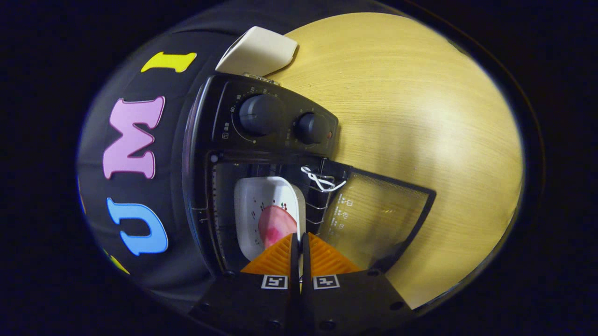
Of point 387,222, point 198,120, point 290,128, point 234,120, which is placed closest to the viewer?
point 198,120

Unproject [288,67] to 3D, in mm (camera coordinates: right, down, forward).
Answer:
(-36, -304, 291)

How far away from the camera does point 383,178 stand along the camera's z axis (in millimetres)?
192

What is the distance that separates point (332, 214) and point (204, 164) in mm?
211

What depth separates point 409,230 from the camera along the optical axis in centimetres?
16.3

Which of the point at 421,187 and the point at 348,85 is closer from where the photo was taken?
the point at 421,187

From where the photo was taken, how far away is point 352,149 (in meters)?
0.22

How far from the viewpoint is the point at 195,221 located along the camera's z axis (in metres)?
0.10

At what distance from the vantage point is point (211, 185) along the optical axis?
4.17 inches

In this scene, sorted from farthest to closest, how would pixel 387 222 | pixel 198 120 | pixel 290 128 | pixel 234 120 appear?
pixel 387 222
pixel 290 128
pixel 234 120
pixel 198 120

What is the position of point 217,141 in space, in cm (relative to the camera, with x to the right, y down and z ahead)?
(-6.4, -2.8, 9.9)

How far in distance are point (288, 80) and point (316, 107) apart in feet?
0.71

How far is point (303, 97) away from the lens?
144 millimetres

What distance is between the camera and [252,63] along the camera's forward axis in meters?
0.26

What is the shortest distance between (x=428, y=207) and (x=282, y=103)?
221mm

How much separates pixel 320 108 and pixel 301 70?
0.669 ft

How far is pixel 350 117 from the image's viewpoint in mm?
216

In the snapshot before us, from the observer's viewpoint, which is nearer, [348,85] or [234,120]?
[234,120]

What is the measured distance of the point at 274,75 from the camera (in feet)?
1.07

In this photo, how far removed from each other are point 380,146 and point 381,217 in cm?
11.6

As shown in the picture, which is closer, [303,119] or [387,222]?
[303,119]

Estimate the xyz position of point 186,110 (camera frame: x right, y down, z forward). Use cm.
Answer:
(-49.9, -31.2, 45.0)

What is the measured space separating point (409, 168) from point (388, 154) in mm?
36
